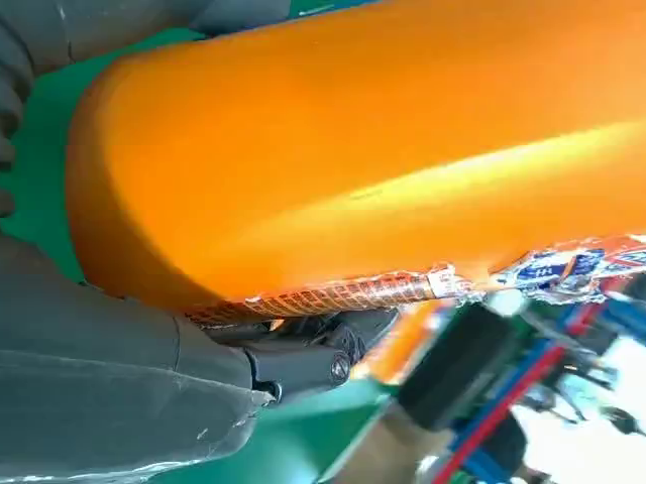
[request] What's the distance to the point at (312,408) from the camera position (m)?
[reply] Roughly 0.604 metres from the viewpoint.
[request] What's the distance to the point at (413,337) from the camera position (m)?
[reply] Roughly 0.495 metres from the viewpoint.
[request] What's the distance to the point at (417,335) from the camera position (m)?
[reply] Roughly 0.499 metres from the viewpoint.
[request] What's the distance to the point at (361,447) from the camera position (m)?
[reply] Roughly 0.923 metres from the viewpoint.
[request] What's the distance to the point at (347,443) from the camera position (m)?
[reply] Roughly 0.822 metres from the viewpoint.
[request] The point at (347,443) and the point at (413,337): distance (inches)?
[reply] Around 16.9 inches.
